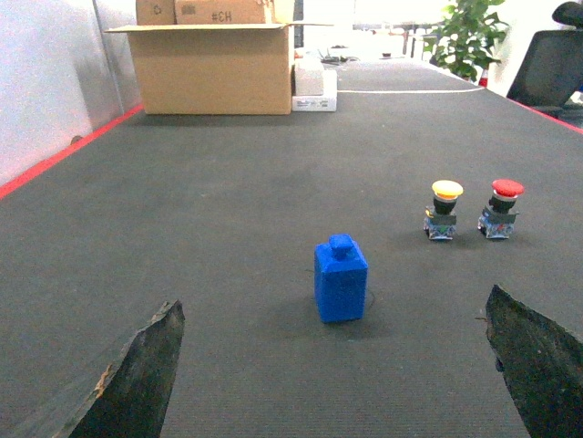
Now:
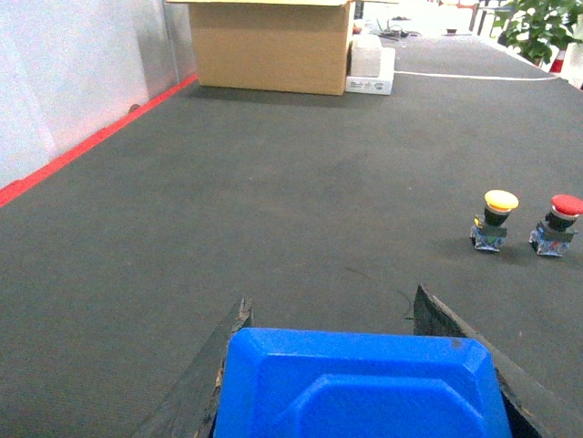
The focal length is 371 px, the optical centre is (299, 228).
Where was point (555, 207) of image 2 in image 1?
[496, 191]
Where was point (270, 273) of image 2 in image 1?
[229, 283]
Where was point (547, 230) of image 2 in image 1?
[492, 213]
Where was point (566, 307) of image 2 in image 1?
[518, 282]
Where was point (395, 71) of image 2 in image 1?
[338, 90]
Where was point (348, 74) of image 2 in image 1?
[293, 94]
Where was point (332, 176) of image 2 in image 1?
[286, 187]
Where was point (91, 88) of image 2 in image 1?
[27, 119]
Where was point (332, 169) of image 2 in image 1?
[285, 180]
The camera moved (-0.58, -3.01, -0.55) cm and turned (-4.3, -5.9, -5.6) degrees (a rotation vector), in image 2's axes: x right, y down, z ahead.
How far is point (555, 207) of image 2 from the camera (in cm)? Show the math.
Same point in image 1: (496, 191)
Lens distortion: small
Without the rotation = (496, 191) rotated by (4.3, 5.9, 5.6) degrees = (554, 182)
Parallax in y = 182 - 207 = -25 px
Pixels from centre = 182 - 228 = -46 px
Depth = (focal length * move down - pixels from centre * move ahead) / parallax = (371 * (-3.01) - (-46) * (-0.55)) / (-25) = (-1116.71 - 25.3) / (-25) = -1142.01 / (-25) = 45.7 cm
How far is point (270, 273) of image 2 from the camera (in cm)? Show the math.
Same point in image 1: (229, 283)
Lens distortion: small
Without the rotation = (229, 283) rotated by (4.3, 5.9, 5.6) degrees = (265, 249)
Parallax in y = 249 - 273 = -24 px
Pixels from centre = 249 - 228 = 21 px
Depth = (focal length * move down - pixels from centre * move ahead) / parallax = (371 * (-3.01) - 21 * (-0.55)) / (-24) = (-1116.71 - (-11.55)) / (-24) = -1105.16 / (-24) = 46.0 cm
